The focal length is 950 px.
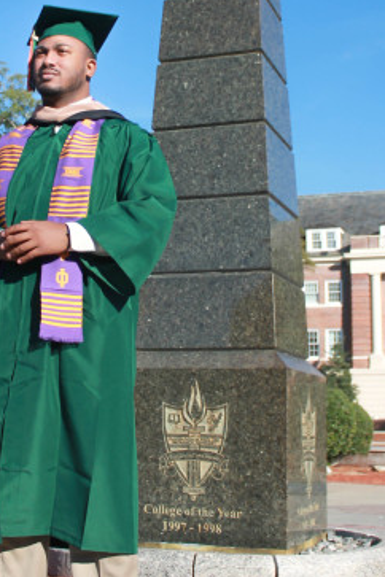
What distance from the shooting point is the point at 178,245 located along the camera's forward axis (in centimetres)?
630

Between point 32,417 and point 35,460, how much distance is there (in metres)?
0.14

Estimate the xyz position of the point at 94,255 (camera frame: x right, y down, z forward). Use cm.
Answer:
(-34, -12, 332)

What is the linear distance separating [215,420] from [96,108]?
270 cm

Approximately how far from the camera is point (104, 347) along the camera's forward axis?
3404mm

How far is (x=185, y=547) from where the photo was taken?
5.79 m

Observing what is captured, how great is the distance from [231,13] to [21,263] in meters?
3.87

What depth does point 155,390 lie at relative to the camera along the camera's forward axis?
6.02 metres

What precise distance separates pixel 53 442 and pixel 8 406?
20 cm

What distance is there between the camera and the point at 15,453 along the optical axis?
3278 mm

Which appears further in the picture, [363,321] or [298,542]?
[363,321]

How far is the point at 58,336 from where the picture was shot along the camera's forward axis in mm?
3259

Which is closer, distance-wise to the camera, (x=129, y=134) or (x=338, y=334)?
(x=129, y=134)

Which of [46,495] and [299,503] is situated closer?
[46,495]

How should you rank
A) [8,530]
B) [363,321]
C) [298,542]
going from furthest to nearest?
[363,321] → [298,542] → [8,530]

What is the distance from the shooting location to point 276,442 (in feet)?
18.8

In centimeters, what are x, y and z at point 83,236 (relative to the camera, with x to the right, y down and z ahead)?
(-38, -18, 329)

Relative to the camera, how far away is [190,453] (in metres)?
5.89

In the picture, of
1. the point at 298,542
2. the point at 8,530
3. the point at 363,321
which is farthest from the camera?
the point at 363,321

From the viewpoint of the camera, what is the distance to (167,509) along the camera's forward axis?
5.90m

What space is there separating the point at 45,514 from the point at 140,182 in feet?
3.97

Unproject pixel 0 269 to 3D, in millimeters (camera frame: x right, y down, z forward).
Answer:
(-712, -71, 3519)

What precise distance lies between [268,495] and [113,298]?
263 cm
